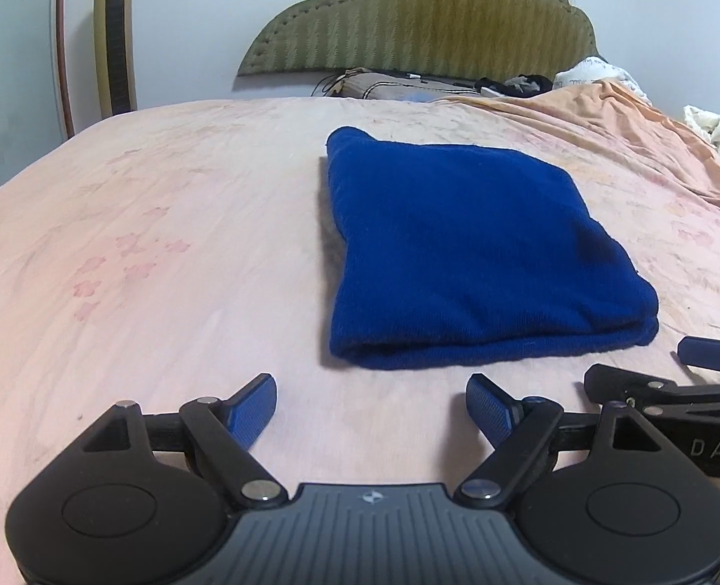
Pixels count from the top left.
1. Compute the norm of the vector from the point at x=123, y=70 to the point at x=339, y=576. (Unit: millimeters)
1315 millimeters
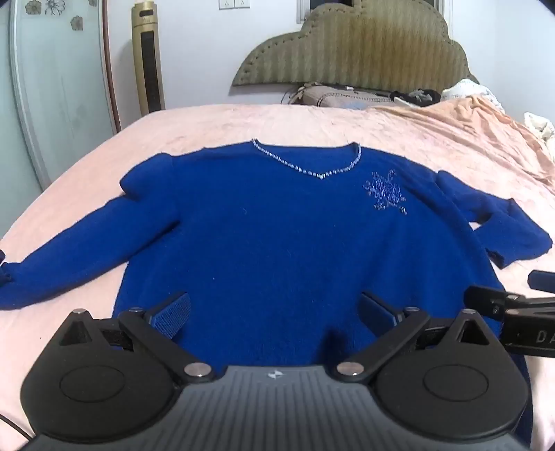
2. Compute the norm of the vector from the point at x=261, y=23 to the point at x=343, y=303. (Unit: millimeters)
1500 millimeters
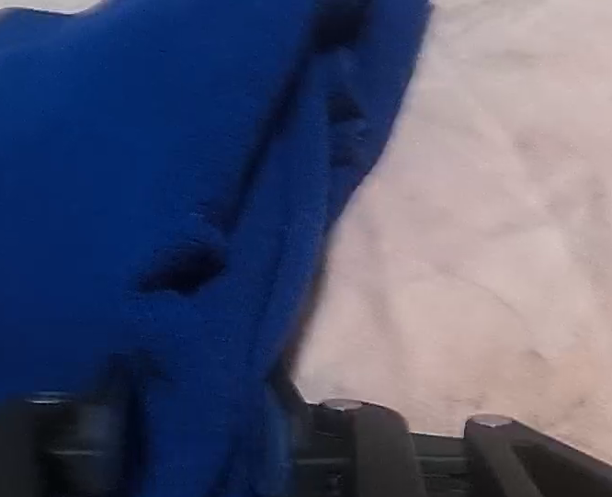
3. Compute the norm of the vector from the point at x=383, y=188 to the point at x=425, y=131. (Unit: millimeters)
23 millimeters
